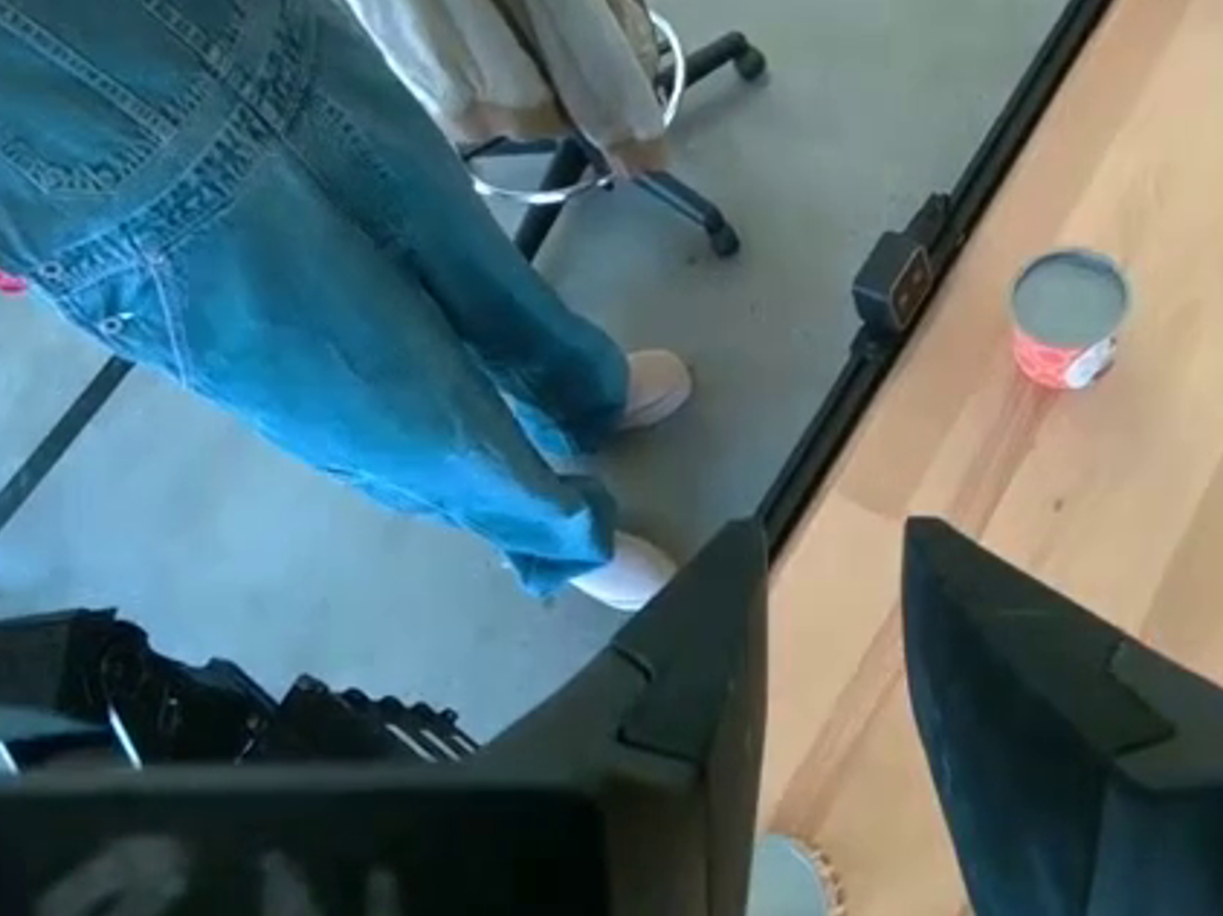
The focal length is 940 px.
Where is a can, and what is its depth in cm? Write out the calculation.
Location: (1070, 300)
Endpoints: (1070, 250), (1070, 386)
Apparent size = 386 - 250 = 136 px
True size ~ 7.7 cm
Depth = focal length * true size / apparent size = 940 * 7.7 / 136 = 53.2 cm
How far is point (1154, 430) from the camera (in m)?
0.53
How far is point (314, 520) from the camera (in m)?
1.61
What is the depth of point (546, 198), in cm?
157.7
